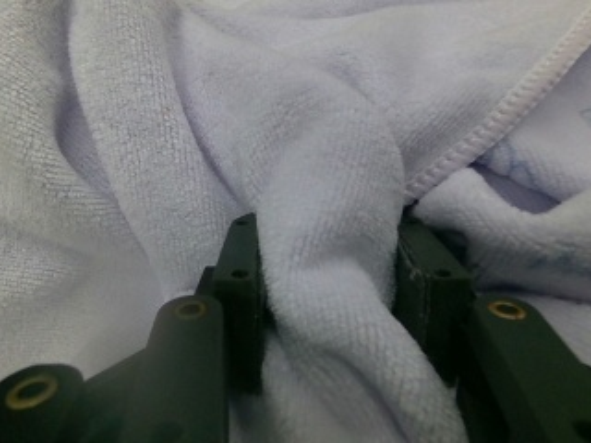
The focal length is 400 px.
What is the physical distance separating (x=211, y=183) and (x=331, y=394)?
0.07 meters

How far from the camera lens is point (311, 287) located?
3.29 inches

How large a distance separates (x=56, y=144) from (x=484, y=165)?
0.14 meters

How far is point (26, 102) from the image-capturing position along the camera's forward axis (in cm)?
12.5

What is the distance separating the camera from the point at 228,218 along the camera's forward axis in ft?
0.40

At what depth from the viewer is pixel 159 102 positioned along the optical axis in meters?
0.13

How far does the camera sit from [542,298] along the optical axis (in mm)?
102

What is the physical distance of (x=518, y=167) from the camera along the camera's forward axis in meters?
0.12

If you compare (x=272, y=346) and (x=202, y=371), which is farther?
(x=272, y=346)

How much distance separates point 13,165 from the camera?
12.4 cm

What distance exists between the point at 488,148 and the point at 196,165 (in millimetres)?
87

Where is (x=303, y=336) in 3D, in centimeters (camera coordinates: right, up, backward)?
(0.2, -2.3, -8.2)

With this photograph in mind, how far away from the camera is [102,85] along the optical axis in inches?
4.96

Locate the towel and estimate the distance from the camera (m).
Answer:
(331, 240), 0.088 m

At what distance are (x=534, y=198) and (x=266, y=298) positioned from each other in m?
0.08

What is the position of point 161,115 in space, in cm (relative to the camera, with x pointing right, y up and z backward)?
(-4.3, 3.4, -12.6)

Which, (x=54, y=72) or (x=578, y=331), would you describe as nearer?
(x=578, y=331)

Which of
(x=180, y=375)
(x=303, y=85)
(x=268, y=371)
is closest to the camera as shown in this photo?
(x=180, y=375)
